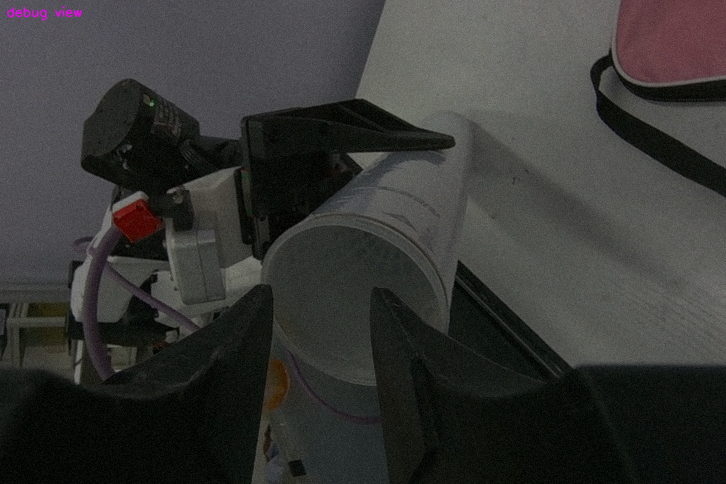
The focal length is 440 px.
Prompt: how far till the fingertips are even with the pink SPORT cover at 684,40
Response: approximately 21.3cm

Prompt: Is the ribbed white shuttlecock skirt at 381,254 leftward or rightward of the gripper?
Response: right

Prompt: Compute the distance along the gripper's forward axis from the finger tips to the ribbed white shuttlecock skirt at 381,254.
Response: approximately 4.8cm

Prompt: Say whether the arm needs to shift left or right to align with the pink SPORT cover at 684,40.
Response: right

